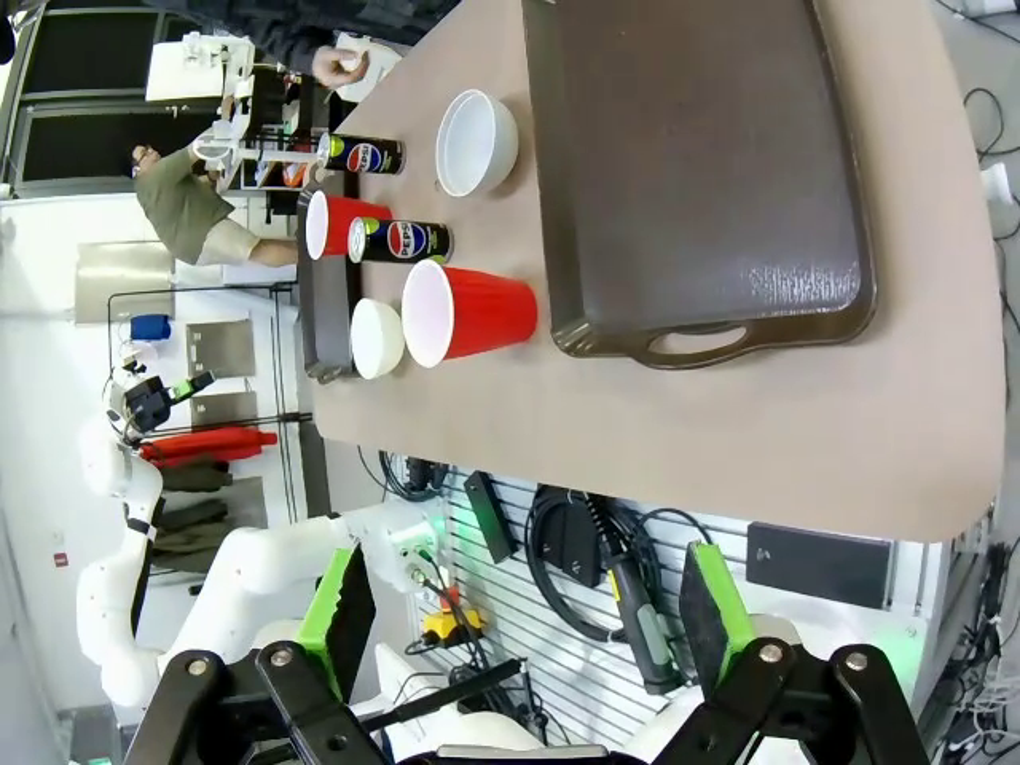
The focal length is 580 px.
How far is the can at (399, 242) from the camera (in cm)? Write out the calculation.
Actual size ≈ 4.8 cm
Edge pixels: (399, 261), (400, 219)
Size in the image = √((400 − 399)² + (261 − 219)²) = 42 px
Distance from the camera = focal length × actual size ÷ size in the image = 580 × 4.8 ÷ 42 = 66.3 cm
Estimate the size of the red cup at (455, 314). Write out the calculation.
Actual size ≈ 13.3 cm
Edge pixels: (402, 314), (537, 314)
Size in the image = 537 − 402 = 135 px
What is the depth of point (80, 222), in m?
3.165
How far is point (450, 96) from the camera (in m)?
0.653
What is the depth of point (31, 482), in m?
3.034
